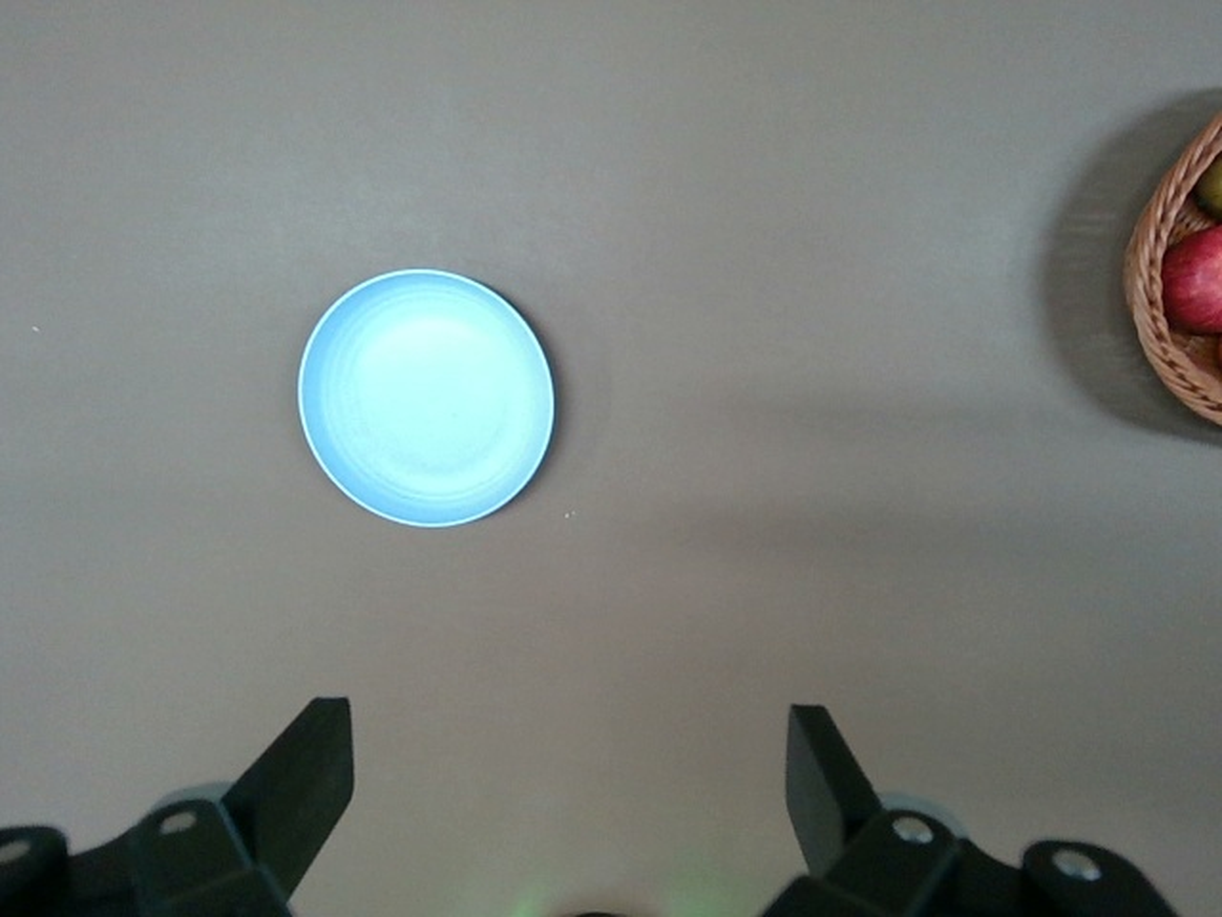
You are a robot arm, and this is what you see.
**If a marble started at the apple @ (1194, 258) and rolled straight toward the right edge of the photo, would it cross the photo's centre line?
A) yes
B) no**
B

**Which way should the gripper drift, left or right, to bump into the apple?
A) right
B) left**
A

